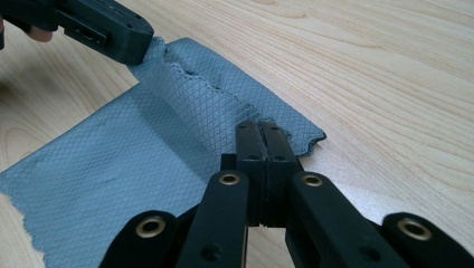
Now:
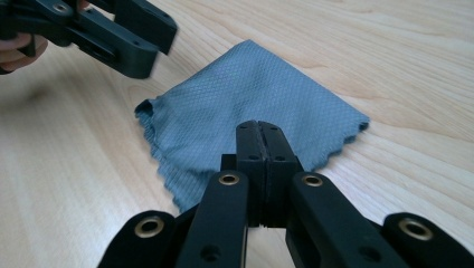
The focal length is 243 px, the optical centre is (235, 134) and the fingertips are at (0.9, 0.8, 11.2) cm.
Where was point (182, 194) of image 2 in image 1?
out of view
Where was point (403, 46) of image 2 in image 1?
[336, 62]
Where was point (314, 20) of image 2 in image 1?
[240, 29]
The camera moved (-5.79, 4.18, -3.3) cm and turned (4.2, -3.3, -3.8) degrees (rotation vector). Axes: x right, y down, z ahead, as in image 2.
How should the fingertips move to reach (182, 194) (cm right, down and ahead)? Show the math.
Match in image 1: out of view, so can't triangulate
Depth by eye ≈ 13.9 cm
Right of the camera = (x - centre x) · depth / focal length = (182 - 235) · 13.9 / 243 = -3.0 cm
Down from the camera = (y - centre y) · depth / focal length = (194 - 134) · 13.9 / 243 = 3.4 cm
Offset = (right, down, depth) - fingertips = (-3.0, 3.4, 13.9) - (0.9, 0.8, 11.2) = (-3.9, 2.6, 2.7) cm
Between the fingers? no
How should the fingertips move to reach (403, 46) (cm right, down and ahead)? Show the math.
Match in image 1: (336, 62)
Lens distortion: small
Without the rotation = (336, 62) rotated by (-4.2, 3.3, 3.8) degrees = (355, 87)
Disparity in x = 355 - 403 = -48 px
Pixels from centre = 355 - 235 = 120 px
Depth = (focal length · move right - pixels from centre · move ahead) / disparity = (243 · (-5.79) - 120 · (-3.3)) / (-48) = (-1406.97 - (-396)) / (-48) = -1010.97 / (-48) = 21.1 cm
Right of the camera = (x - centre x) · depth / focal length = (403 - 235) · 21.1 / 243 = 14.6 cm
Down from the camera = (y - centre y) · depth / focal length = (46 - 134) · 21.1 / 243 = -7.6 cm
Offset = (right, down, depth) - fingertips = (14.6, -7.6, 21.1) - (0.9, 0.8, 11.2) = (13.7, -8.4, 9.9) cm
Between the fingers? no
